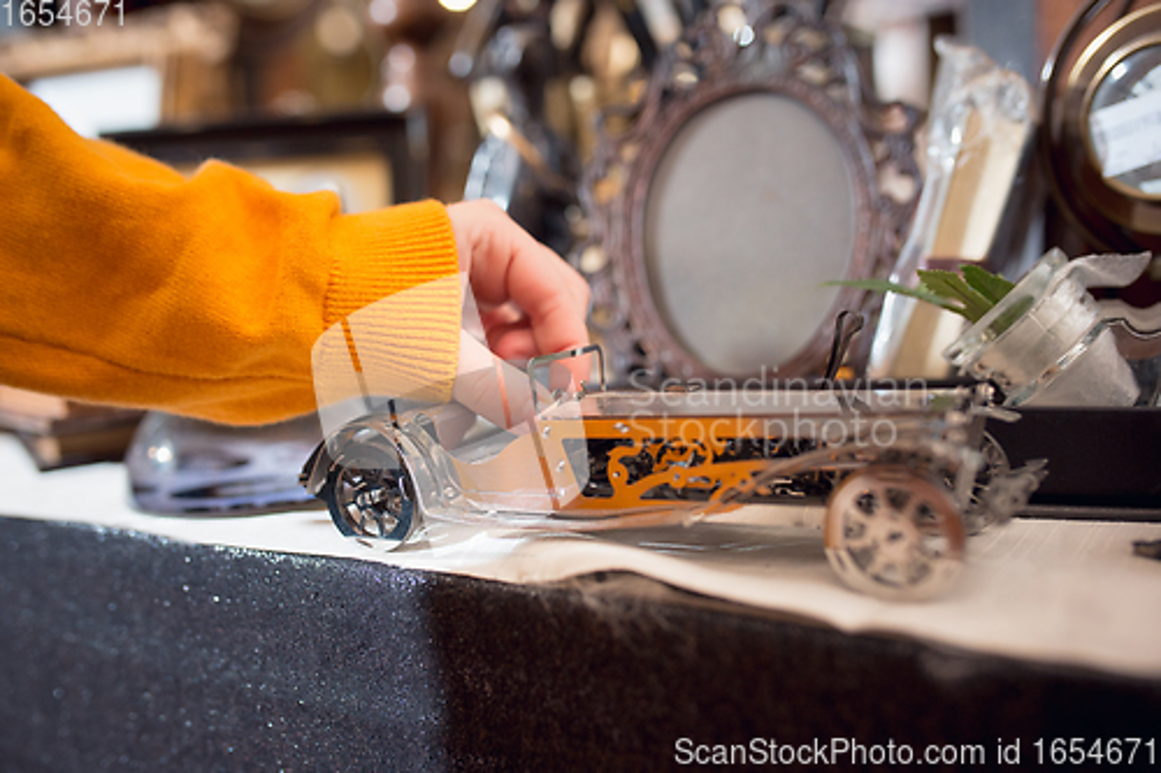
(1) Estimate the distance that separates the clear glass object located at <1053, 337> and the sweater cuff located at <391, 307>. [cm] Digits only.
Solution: 23.6
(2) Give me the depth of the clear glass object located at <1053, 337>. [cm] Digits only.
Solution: 26.8
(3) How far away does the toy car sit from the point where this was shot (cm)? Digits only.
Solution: 24.3
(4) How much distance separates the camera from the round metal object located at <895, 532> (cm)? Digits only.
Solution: 21.2
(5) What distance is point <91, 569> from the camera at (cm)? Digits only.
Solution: 34.8
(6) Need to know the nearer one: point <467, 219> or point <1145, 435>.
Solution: point <1145, 435>
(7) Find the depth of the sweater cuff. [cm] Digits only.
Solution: 29.5
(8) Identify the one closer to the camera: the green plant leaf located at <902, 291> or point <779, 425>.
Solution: point <779, 425>
